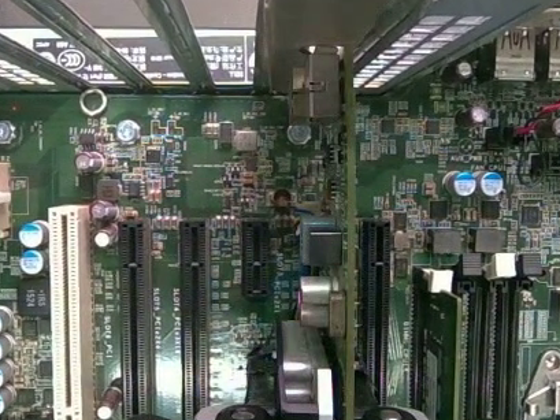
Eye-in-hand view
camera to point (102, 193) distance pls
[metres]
0.182 m
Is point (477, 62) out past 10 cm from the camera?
yes
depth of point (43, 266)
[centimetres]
17.7 cm
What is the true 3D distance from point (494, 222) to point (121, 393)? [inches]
5.7 in
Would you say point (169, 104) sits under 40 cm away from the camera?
yes
